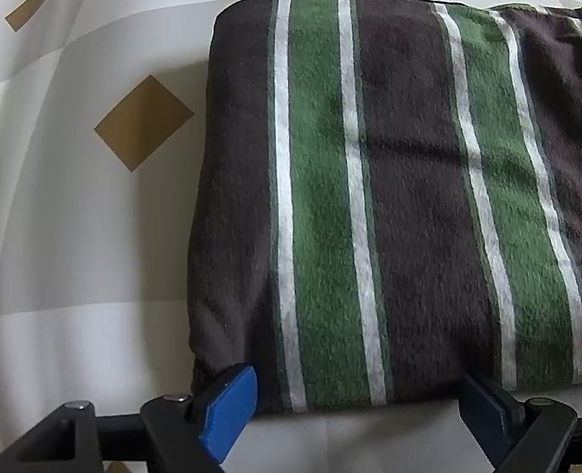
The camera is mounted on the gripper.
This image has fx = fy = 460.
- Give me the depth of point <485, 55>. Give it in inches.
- 7.2 inches
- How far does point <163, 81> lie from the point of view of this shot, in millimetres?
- 230 millimetres
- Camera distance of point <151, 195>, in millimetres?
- 202 millimetres
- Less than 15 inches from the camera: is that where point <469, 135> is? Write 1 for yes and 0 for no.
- 1
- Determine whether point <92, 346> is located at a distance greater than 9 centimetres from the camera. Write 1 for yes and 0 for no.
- 1
